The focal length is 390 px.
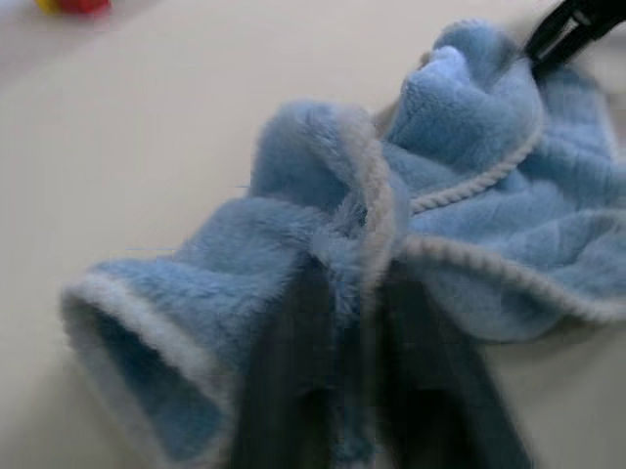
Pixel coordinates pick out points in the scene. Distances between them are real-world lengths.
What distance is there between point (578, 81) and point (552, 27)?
0.04 meters

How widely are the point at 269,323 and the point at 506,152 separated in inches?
6.12

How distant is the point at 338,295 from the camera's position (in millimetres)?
75

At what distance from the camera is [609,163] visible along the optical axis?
169mm

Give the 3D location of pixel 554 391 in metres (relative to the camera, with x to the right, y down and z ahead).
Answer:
(0.086, 0.055, 0.134)

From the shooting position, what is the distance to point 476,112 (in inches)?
6.90

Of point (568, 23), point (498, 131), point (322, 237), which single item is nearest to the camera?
point (322, 237)

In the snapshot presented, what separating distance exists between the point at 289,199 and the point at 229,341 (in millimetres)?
50

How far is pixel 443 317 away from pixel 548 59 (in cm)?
25.5

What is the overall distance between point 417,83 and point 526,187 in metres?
0.07

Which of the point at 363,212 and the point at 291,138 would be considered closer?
the point at 363,212

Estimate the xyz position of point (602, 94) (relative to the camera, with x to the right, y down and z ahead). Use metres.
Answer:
(0.180, -0.088, 0.235)

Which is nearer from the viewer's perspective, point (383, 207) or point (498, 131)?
point (383, 207)

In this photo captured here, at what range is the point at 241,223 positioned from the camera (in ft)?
0.37

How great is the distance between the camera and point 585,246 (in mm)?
145

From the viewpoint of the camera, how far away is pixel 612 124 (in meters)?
0.23

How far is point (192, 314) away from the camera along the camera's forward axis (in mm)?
81

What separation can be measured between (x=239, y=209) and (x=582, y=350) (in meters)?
0.14

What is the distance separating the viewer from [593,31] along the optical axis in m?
0.23

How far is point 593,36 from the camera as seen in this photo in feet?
0.77

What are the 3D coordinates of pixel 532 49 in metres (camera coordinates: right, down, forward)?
(0.145, -0.123, 0.249)

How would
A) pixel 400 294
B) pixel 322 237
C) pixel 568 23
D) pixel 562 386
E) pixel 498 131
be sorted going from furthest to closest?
1. pixel 568 23
2. pixel 498 131
3. pixel 562 386
4. pixel 322 237
5. pixel 400 294

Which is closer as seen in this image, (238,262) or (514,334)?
(238,262)
